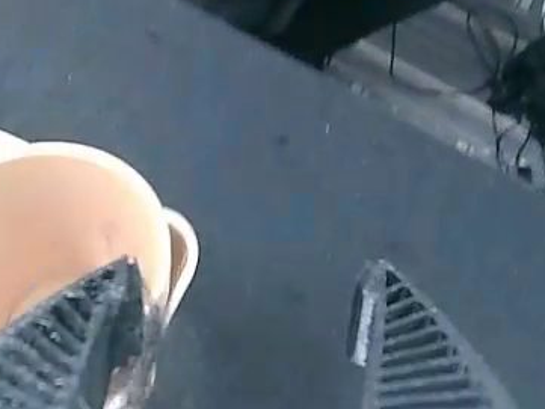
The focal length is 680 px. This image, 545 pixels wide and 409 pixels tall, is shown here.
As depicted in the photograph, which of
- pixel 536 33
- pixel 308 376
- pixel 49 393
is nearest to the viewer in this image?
pixel 49 393

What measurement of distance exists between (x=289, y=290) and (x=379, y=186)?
8.6 centimetres

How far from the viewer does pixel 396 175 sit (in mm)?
422

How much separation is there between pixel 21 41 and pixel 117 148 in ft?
0.322

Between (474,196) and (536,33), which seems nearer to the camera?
(474,196)

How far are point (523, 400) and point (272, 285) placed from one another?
0.140 m

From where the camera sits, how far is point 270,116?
0.425 m

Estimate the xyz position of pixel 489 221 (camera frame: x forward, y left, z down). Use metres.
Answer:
(0.421, -0.125, 0.009)

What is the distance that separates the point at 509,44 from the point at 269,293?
65.4 centimetres

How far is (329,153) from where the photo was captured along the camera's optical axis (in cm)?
42.1

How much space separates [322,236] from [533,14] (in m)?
0.636

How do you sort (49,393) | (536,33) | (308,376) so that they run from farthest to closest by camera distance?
(536,33) → (308,376) → (49,393)

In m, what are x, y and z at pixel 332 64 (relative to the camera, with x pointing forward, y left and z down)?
(0.857, -0.075, -0.174)

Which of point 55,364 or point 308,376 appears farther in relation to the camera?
point 308,376

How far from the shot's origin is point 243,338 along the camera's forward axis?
36.9 cm

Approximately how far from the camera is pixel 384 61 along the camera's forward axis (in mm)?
872

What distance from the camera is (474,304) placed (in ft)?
1.315

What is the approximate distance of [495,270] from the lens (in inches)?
16.16

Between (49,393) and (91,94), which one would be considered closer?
(49,393)

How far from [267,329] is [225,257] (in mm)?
45

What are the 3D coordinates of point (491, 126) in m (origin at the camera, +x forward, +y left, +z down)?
(0.861, -0.260, -0.095)

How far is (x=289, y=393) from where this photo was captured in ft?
1.192

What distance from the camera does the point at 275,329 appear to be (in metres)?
0.375
